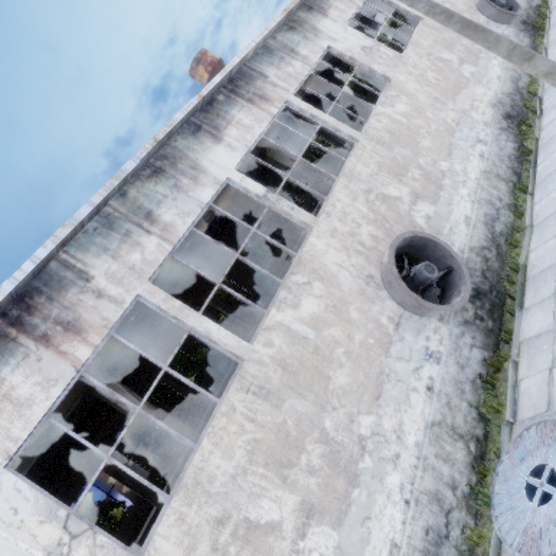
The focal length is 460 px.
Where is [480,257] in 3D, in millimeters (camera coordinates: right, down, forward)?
(5626, -695, 13522)

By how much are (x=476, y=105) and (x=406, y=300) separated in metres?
10.2

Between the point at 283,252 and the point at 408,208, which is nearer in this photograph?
the point at 408,208

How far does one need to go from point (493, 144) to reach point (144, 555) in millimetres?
15909

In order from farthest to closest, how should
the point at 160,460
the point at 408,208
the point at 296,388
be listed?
the point at 160,460
the point at 408,208
the point at 296,388

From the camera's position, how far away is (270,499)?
8807mm

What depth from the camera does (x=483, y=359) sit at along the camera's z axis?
11854 millimetres

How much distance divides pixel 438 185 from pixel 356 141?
2.84m

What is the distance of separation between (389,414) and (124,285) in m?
6.18

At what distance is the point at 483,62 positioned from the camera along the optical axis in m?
19.3

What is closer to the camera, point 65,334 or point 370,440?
point 65,334

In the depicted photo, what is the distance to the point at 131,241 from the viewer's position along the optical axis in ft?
33.2

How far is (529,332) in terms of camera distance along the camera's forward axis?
11.3m

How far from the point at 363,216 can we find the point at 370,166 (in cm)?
206

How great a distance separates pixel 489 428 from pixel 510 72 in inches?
628

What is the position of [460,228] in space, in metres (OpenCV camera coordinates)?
(5.25, -1.55, 13.84)

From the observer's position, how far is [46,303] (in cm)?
891

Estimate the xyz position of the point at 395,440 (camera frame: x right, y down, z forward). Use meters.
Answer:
(2.33, 3.19, 10.14)

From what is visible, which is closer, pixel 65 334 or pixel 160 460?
pixel 65 334

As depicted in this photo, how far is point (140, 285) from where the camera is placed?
9.73 m

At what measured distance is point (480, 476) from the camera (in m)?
10.3

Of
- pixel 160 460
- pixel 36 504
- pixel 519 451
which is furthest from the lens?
pixel 160 460

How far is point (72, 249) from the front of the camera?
9570 mm
